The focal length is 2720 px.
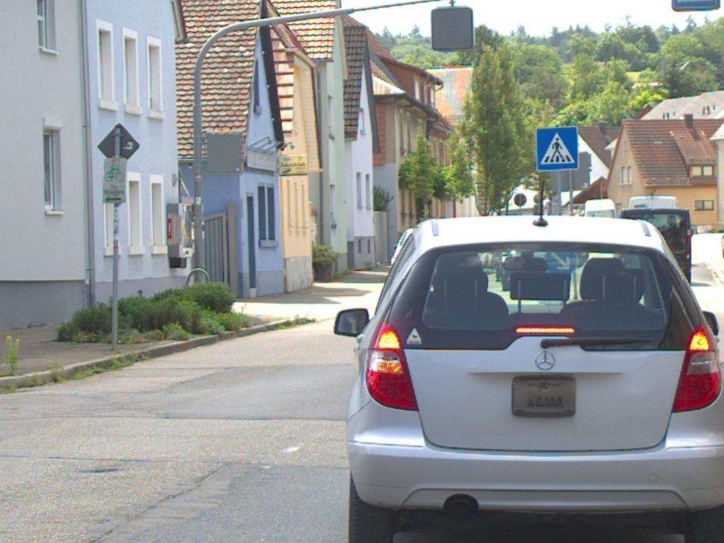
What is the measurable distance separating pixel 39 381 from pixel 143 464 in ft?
32.5

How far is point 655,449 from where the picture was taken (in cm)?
1178

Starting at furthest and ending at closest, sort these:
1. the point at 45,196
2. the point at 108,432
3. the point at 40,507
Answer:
the point at 45,196, the point at 108,432, the point at 40,507

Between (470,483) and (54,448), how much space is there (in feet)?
25.9

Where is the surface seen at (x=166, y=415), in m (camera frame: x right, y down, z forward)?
(-1.63, 1.19, 22.51)

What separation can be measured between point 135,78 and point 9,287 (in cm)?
904

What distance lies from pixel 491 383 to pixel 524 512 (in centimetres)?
57

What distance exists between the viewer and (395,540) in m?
12.1

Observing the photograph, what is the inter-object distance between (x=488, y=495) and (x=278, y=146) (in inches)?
1937

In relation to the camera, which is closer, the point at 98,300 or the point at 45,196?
the point at 45,196

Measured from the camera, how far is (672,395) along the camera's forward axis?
465 inches

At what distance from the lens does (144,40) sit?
47626 mm

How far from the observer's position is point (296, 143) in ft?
208

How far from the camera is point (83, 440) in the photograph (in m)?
19.9

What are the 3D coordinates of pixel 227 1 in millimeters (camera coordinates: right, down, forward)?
(-3042, -6073, 61321)

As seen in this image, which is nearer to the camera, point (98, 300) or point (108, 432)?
point (108, 432)

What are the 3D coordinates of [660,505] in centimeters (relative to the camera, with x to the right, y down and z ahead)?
(129, 100, 1173)

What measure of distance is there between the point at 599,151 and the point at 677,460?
3534cm

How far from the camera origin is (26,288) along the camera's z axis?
39.7 meters

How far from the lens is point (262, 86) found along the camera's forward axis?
195 feet

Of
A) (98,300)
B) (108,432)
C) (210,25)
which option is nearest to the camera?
(108,432)

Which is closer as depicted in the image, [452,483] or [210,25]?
[452,483]

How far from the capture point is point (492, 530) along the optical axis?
12064mm
